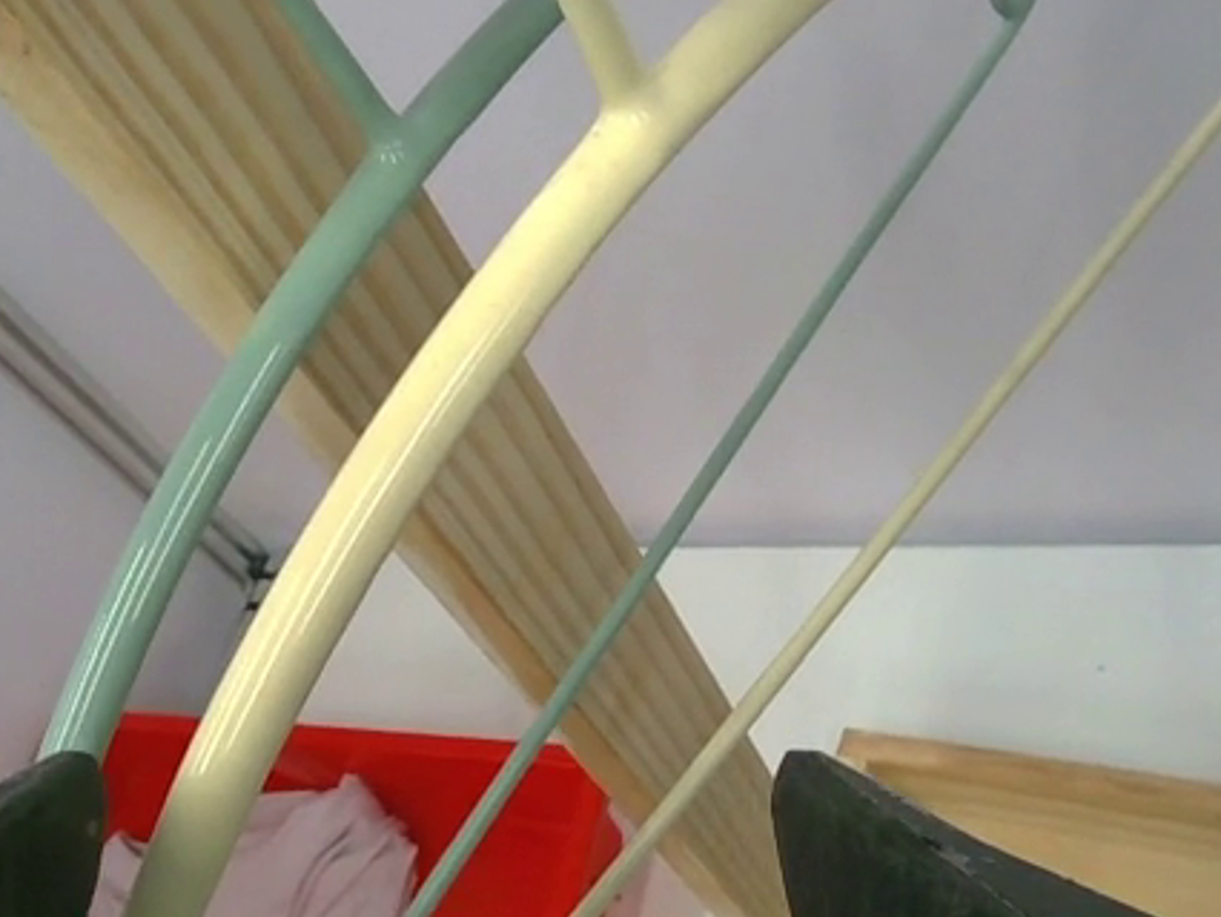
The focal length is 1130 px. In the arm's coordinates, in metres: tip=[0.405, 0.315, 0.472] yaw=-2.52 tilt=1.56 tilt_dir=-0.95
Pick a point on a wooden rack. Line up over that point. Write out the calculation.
Wooden rack: pixel (93, 41)
Spot straight below the gripper: (436, 774)
Error right in the picture ≈ -0.009 m
Error up in the picture ≈ 0.068 m
Picture right, in the arm's axes = (cos(yaw), sin(yaw)) = (cos(-2.52), sin(-2.52)) = (-0.813, -0.582)
Picture up, in the arm's axes = (-sin(yaw), cos(yaw)) = (0.582, -0.813)
Move = error right × picture right + error up × picture up = -0.009 × (-0.813, -0.582) + 0.068 × (0.582, -0.813) = (0.047, -0.050) m
Goal = tip + move = (0.405, 0.315) + (0.047, -0.050) = (0.452, 0.265) m
Distance to move = √(0.047² + (-0.050)²) = 0.069 m
Lined up before moving (within 0.02 m)? 0.069 ≥ 0.02, so no
